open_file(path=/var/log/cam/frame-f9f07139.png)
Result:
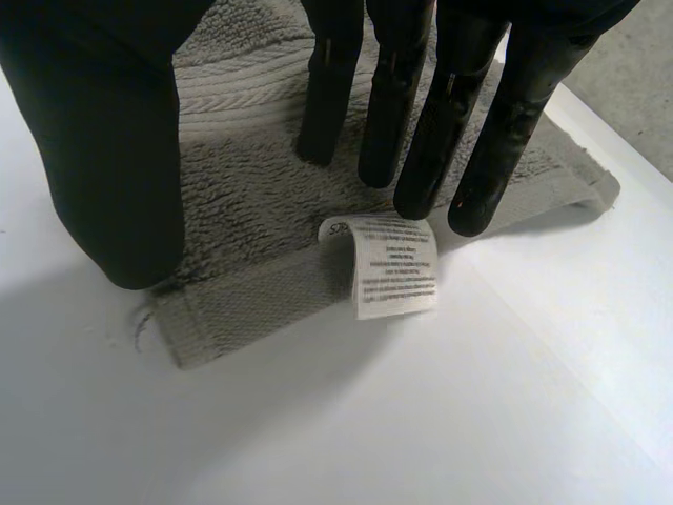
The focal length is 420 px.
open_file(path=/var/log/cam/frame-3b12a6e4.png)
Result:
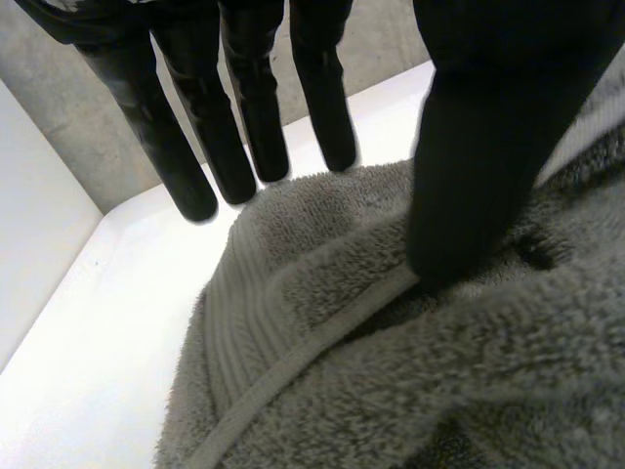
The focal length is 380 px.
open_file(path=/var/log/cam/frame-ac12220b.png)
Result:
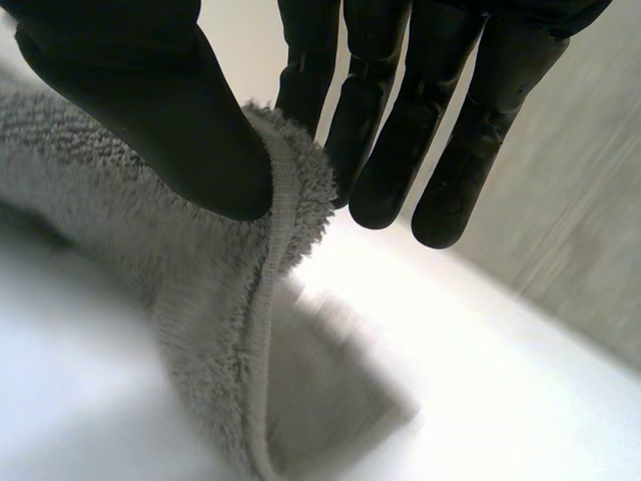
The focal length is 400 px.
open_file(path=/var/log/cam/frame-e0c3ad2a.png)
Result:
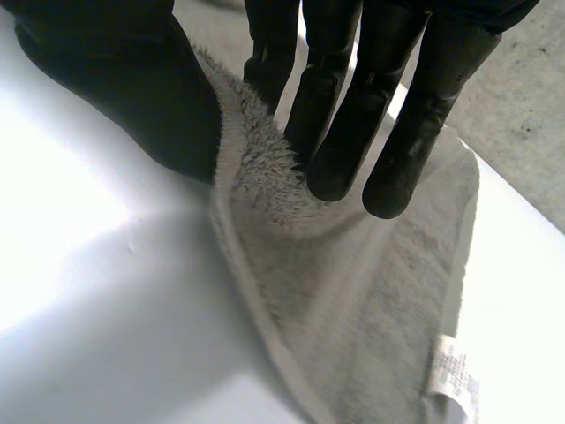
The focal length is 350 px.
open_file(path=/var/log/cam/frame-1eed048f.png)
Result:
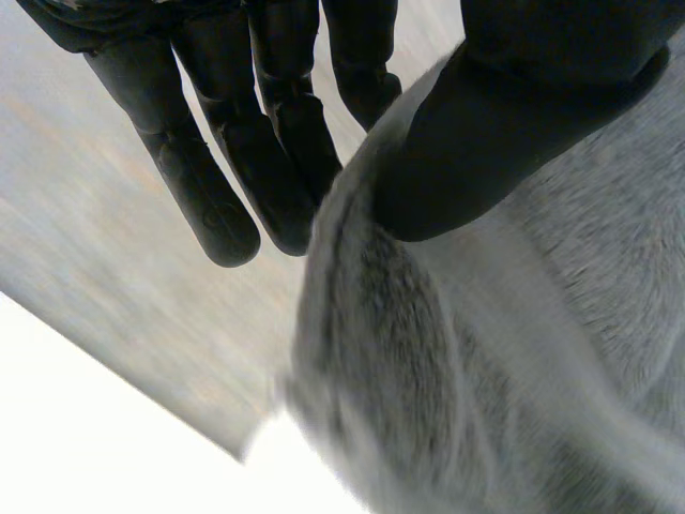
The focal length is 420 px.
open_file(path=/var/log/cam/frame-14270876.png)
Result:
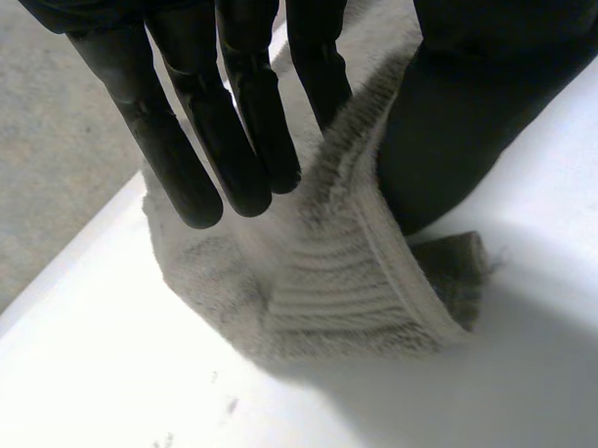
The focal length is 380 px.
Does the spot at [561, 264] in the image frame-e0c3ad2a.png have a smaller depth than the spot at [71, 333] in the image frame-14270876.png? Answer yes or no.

no

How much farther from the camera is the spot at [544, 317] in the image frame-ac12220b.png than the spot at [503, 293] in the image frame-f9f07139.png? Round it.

19 cm

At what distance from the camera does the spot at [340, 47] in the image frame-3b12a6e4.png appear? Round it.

approximately 60 cm

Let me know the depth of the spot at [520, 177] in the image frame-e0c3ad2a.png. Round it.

approximately 58 cm

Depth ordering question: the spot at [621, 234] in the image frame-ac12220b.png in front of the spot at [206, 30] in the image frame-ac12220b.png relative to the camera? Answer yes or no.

yes

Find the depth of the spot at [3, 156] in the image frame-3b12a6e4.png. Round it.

approximately 45 cm

